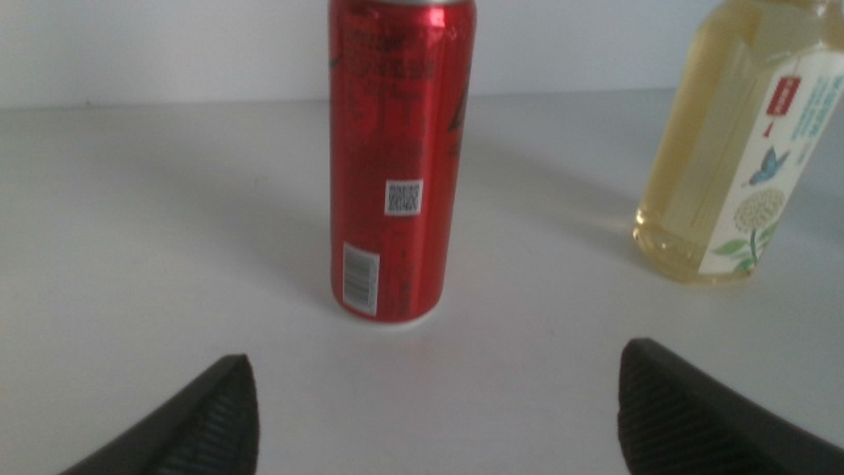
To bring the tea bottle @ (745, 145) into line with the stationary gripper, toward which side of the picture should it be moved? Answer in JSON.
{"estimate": "left"}
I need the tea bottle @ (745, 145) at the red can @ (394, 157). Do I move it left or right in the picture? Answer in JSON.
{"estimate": "left"}
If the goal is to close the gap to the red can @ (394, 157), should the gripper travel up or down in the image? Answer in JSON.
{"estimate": "up"}
